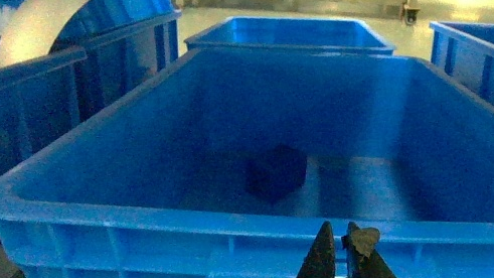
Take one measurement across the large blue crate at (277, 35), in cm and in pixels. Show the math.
Physical size ≈ 32.2 cm
Endpoints: (196, 35), (381, 37)
Size in the image = √((381 - 196)² + (37 - 35)²) = 185 px
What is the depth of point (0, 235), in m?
0.184
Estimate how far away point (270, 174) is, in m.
0.477
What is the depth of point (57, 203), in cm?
18.1
